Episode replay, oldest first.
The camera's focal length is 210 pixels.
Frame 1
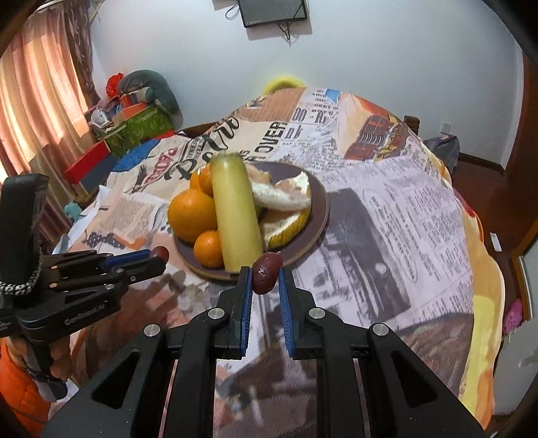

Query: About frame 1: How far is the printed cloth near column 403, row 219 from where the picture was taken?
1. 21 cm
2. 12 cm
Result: 1. 21 cm
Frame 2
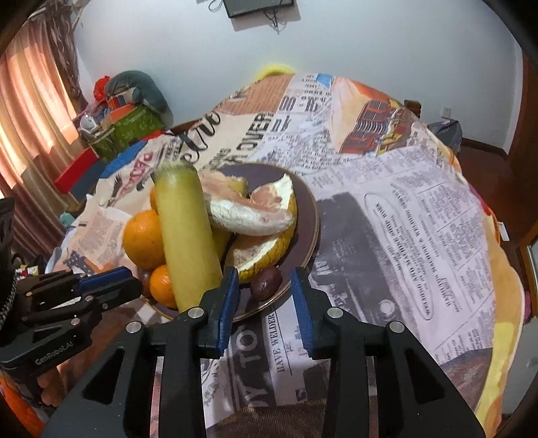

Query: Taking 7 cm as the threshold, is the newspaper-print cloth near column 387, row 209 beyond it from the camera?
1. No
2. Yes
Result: 2. Yes
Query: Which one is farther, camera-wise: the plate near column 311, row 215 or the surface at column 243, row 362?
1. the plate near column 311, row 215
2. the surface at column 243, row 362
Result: 1. the plate near column 311, row 215
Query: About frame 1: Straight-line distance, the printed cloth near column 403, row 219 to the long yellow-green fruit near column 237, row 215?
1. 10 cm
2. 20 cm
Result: 2. 20 cm
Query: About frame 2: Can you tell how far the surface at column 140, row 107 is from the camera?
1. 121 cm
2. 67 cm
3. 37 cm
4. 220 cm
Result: 1. 121 cm
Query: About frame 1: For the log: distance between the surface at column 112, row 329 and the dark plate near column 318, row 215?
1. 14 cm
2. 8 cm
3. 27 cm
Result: 3. 27 cm
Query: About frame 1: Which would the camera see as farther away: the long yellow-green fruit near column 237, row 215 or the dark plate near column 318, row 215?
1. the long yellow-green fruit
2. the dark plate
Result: 2. the dark plate
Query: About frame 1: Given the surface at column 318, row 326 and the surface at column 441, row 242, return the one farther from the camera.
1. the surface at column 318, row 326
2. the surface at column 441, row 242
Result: 2. the surface at column 441, row 242
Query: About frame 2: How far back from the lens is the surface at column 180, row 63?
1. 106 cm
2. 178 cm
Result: 1. 106 cm
